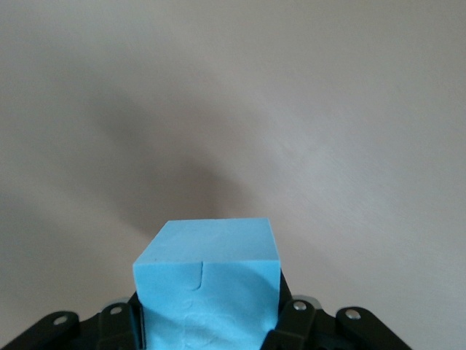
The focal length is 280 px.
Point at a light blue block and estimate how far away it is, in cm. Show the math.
Position in the image: (207, 273)
Edges: (135, 284), (279, 284)
Apparent span = 279 - 135 = 144 px
True span ~ 6.1 cm
Depth = focal length * true span / apparent span = 280 * 6.1 / 144 = 11.9 cm
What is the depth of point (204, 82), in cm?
22.9
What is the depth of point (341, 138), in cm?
23.5
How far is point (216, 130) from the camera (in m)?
0.235
